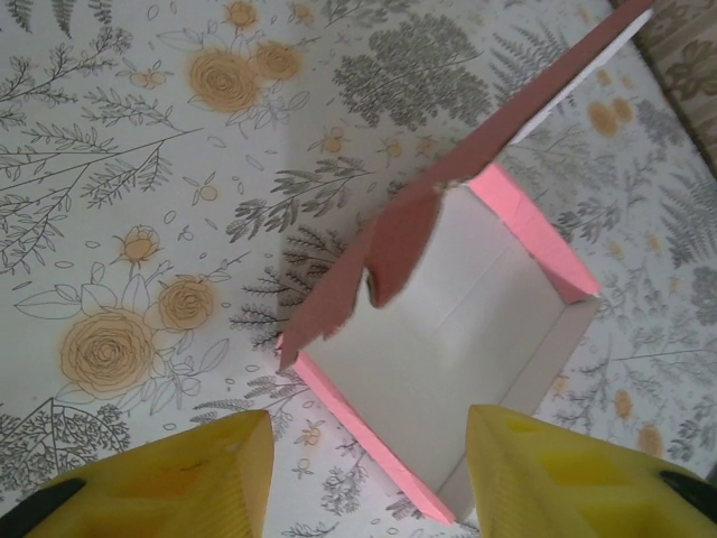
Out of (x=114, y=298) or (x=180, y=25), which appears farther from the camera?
(x=180, y=25)

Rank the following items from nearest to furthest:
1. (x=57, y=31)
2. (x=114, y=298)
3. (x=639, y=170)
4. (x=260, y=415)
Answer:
(x=260, y=415), (x=114, y=298), (x=57, y=31), (x=639, y=170)

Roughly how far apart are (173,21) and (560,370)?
33.8cm

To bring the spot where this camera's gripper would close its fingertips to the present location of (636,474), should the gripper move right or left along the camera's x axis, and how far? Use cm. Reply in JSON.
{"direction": "right", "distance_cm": 3.8}

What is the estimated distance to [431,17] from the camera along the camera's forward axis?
0.369 meters

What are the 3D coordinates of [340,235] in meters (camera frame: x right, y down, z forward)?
(-0.014, -0.021, 0.277)

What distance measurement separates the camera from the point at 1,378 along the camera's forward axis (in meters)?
0.190

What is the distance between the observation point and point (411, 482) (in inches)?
8.97

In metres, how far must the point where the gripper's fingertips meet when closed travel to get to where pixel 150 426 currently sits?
0.159

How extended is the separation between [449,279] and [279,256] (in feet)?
0.393

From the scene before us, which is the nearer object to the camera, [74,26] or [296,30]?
[74,26]

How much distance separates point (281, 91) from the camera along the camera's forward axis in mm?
288

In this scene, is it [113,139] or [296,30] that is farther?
[296,30]

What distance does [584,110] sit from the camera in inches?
16.77

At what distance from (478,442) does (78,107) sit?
25.9cm

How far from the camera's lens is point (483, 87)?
372mm

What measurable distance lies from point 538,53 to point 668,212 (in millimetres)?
208

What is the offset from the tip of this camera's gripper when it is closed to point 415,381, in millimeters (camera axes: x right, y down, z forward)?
(31, 35, 178)

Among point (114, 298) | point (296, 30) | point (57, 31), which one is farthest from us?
point (296, 30)

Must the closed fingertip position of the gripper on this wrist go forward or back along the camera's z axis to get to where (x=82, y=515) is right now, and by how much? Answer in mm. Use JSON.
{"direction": "back", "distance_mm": 37}

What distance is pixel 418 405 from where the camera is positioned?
10.58 inches

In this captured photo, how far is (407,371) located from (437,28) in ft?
0.941

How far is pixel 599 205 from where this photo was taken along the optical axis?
1.301 ft

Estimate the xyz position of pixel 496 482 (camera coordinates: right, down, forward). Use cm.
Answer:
(2.3, 3.6, 7.4)

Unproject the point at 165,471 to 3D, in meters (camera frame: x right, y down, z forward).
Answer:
(-0.033, 0.034, 0.072)

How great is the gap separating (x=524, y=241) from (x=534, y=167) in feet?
0.254

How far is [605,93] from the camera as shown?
0.450 meters
